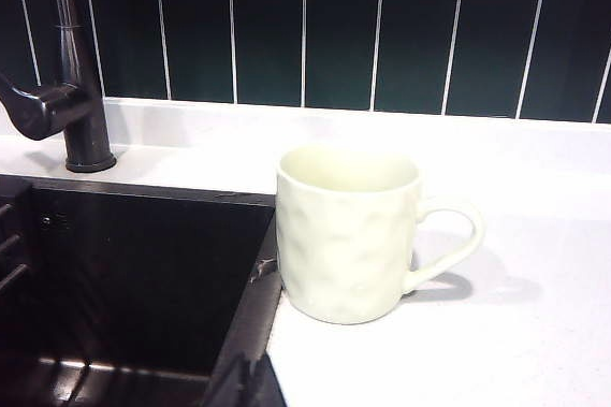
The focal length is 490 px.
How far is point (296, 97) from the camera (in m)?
0.55
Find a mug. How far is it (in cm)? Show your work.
Position in the image: (347, 234)
Opposite edges: (276, 234), (482, 234)
Size in pixels = 482 - 276 = 206 px
Actual size: about 12.2 cm
Depth = focal length * actual size / size in pixels = 490 * 12.2 / 206 = 29.0 cm
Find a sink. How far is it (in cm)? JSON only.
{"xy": [258, 299], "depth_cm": 31.6}
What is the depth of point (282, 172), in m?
0.28
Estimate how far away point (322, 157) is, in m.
0.33
